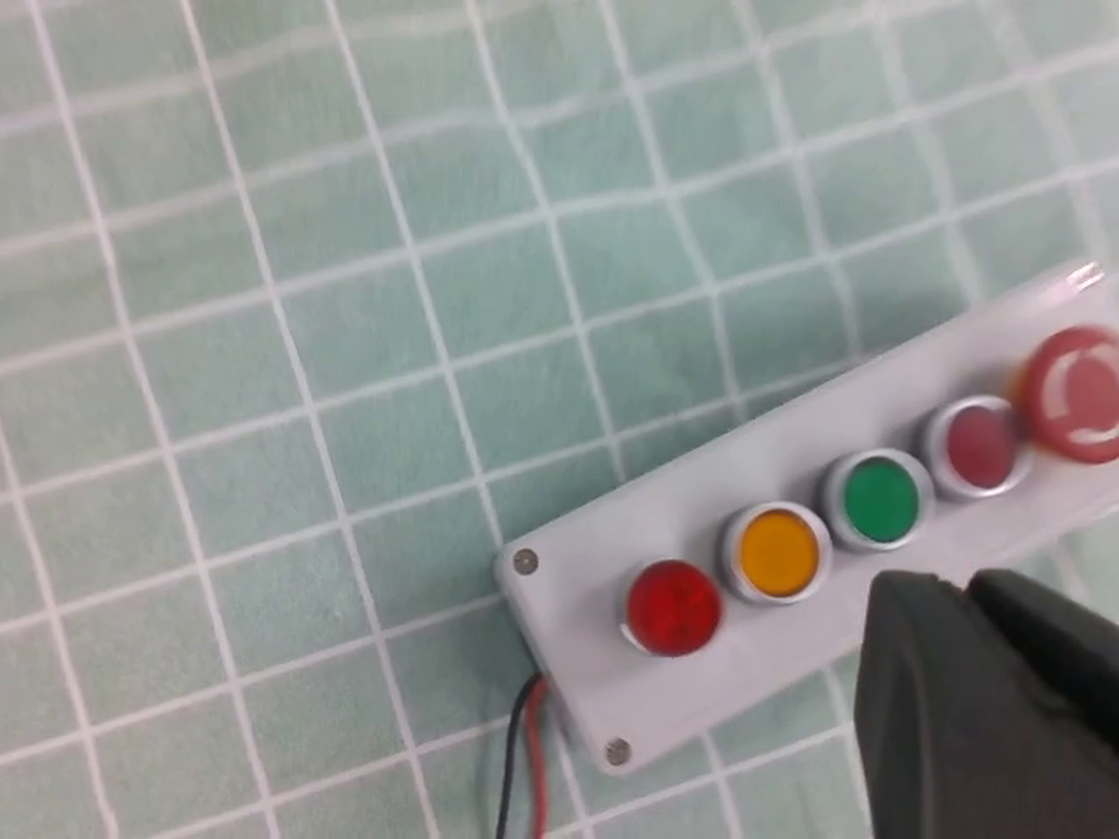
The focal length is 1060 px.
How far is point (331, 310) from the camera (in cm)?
35.9
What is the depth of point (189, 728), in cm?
34.2
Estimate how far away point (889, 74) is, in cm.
38.9
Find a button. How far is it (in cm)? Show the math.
Location: (1070, 380)
Edges: (1069, 329), (1069, 457)
Size in the image = 457 - 329 = 128 px
Physical size ≈ 3.6 cm
Depth = focal length · physical size / size in the image = 1060 · 3.6 / 128 = 29.8 cm
